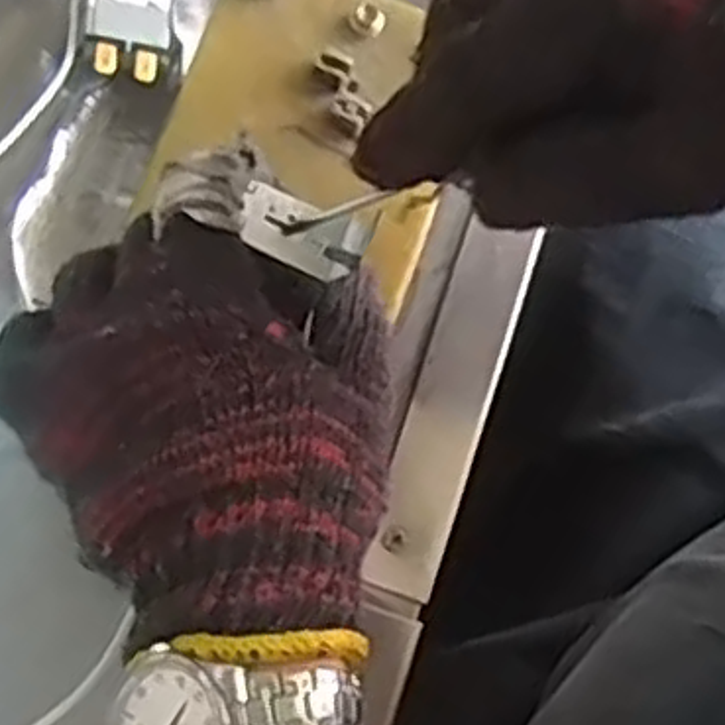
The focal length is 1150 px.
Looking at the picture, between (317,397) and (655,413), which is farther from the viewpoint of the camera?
(655,413)

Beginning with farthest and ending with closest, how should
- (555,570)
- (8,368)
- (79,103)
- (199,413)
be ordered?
(555,570) > (79,103) > (8,368) > (199,413)

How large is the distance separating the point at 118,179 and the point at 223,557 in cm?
17.2

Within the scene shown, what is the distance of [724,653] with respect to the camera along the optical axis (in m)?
0.32

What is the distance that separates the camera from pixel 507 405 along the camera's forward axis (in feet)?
1.56

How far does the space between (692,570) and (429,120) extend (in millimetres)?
177

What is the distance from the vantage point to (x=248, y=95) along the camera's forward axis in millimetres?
403

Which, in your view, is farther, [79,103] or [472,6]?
[79,103]

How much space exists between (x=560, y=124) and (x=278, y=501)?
0.383 feet

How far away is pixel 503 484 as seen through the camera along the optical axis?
0.46 metres

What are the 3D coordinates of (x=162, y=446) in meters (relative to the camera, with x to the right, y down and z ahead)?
(-0.052, 0.022, 0.295)

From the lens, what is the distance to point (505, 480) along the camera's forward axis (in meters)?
0.46

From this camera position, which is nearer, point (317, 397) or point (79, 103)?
point (317, 397)

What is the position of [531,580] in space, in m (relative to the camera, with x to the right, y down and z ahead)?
(0.065, 0.085, 0.450)

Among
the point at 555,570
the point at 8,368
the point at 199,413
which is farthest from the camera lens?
the point at 555,570

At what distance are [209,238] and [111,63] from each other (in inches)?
4.18

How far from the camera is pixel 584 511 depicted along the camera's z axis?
18.07 inches

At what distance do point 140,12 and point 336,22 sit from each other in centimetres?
7.2

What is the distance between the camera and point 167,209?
0.31m

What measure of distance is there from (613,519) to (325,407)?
192 mm

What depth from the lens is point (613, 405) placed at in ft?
1.56

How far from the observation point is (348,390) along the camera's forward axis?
316 mm

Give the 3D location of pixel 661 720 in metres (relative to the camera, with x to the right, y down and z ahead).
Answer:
(0.078, 0.094, 0.307)
